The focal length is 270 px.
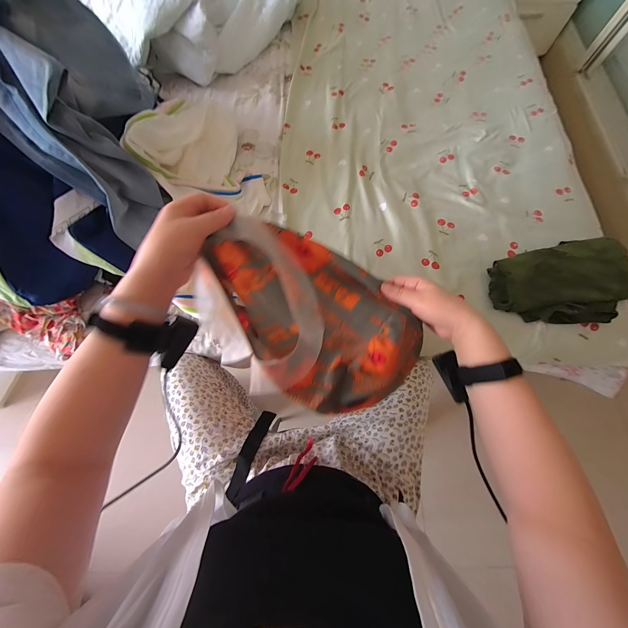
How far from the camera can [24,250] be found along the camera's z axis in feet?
1.654

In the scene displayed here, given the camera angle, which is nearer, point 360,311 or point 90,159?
point 360,311

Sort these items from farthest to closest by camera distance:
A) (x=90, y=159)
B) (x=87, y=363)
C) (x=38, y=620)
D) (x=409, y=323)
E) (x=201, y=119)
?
(x=201, y=119) > (x=90, y=159) > (x=409, y=323) > (x=87, y=363) > (x=38, y=620)

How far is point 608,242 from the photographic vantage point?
645 millimetres

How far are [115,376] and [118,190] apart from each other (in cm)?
46.2

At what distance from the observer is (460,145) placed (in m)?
0.768

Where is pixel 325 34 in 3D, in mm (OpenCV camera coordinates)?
(40, -960, 916)

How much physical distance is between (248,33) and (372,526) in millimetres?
1296

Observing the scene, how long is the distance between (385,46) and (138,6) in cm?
75.0

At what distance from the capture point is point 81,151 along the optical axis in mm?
487

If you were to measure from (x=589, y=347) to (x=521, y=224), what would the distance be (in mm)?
347

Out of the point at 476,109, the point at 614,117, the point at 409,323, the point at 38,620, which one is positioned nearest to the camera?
the point at 38,620

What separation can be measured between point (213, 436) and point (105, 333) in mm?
328

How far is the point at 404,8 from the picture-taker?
3.222 feet

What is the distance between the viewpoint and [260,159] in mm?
749

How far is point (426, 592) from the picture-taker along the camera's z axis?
0.208 metres

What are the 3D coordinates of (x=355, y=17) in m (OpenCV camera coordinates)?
(0.147, -1.059, 0.954)

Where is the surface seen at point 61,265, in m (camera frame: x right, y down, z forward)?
(-0.503, -0.096, 0.530)

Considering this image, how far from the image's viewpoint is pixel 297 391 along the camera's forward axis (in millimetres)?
402

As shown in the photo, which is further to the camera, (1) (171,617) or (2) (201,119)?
(2) (201,119)

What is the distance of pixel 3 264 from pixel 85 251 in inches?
5.07

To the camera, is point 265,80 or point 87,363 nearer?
point 87,363

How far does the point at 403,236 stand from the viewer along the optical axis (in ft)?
2.209
